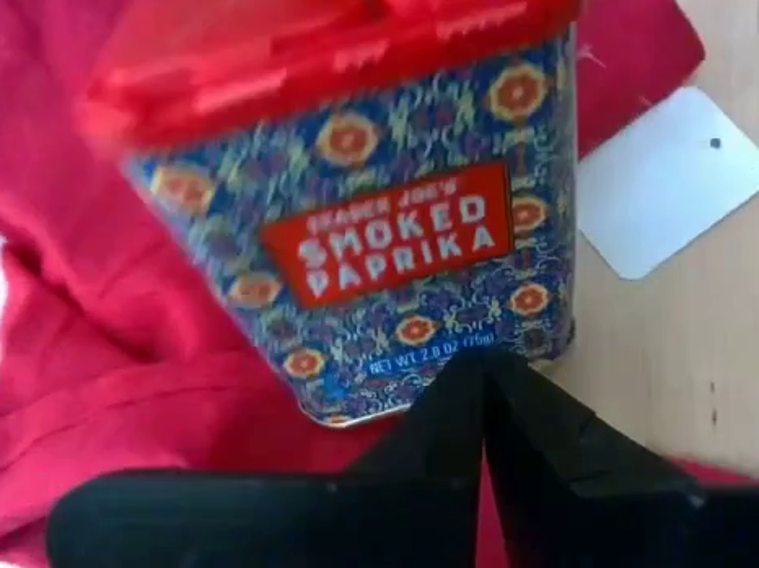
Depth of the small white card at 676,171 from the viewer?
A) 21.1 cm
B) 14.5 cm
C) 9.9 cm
B
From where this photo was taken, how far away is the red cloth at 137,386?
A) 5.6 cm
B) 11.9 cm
B
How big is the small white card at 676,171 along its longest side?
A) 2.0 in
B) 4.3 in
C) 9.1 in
A
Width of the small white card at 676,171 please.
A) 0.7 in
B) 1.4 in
B
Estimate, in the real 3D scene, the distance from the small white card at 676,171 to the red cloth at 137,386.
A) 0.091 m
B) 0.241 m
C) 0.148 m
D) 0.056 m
C
